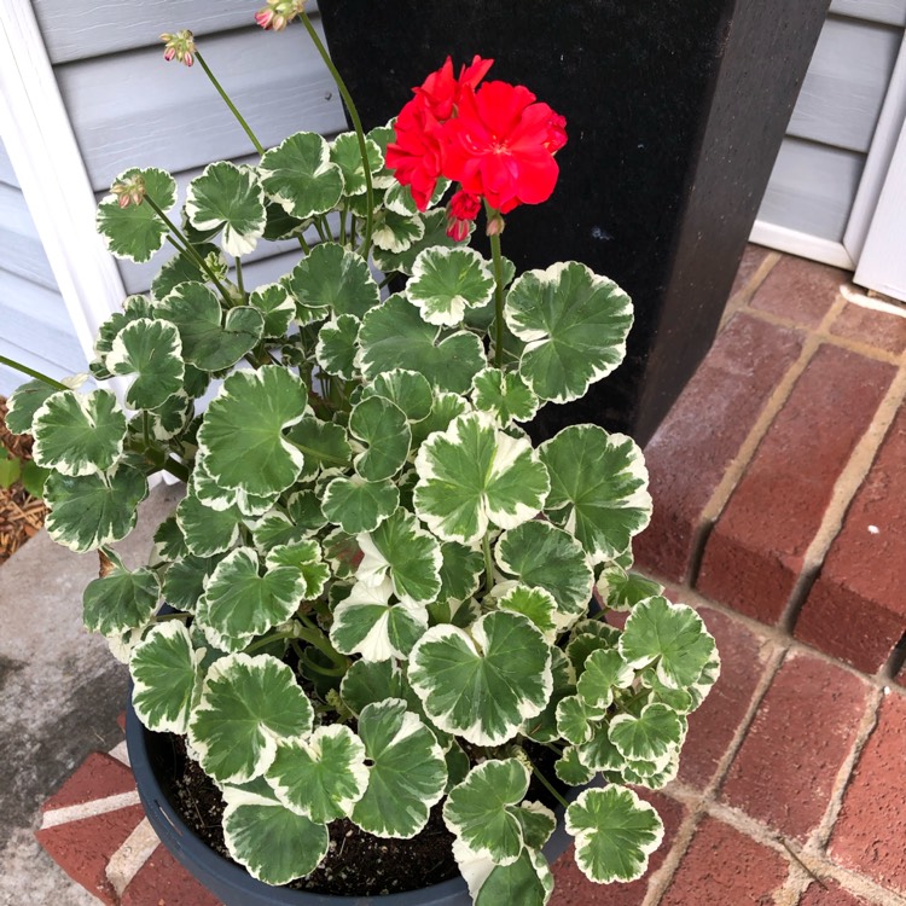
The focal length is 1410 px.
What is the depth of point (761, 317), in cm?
97.1
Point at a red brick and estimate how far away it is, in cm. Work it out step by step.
Location: (791, 483)
Edges: (729, 604), (857, 355)
Size in pixels = sqrt((857 - 729)**2 + (604 - 355)**2) = 280 px
Physical size ~ 17.0 cm
Depth = focal length * physical size / size in pixels = 1410 * 17.0 / 280 = 85.6 cm
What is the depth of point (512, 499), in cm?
58.0
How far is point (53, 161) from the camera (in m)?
0.851
